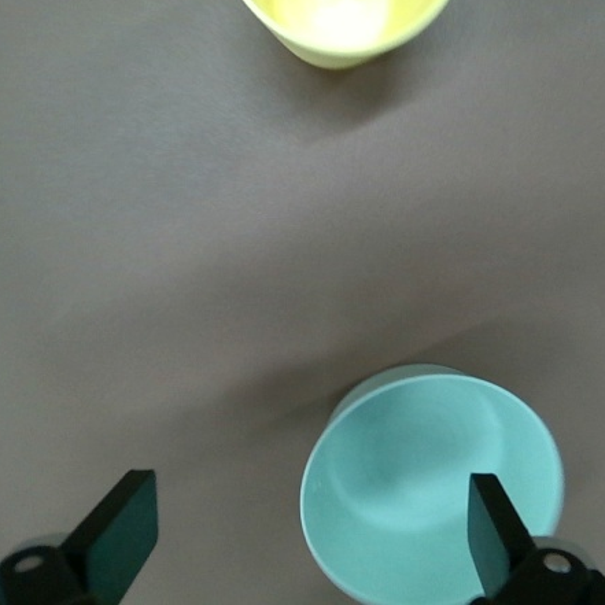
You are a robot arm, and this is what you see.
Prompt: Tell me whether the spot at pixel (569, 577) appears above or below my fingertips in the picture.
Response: below

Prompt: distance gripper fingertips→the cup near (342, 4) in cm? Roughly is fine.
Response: 19 cm

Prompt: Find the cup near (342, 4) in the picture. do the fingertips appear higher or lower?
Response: lower

